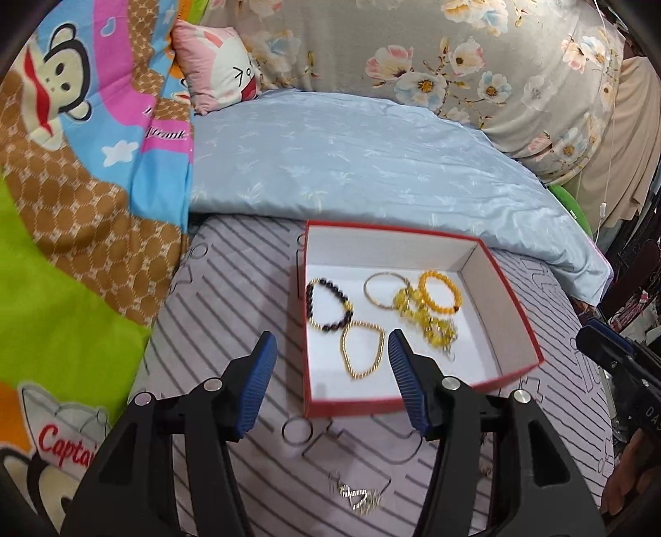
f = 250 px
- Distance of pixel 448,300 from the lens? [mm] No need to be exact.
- roughly 295 millimeters
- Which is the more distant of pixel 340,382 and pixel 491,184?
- pixel 491,184
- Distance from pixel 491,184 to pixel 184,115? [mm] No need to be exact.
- roughly 750 millimeters
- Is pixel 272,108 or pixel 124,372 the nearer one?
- pixel 124,372
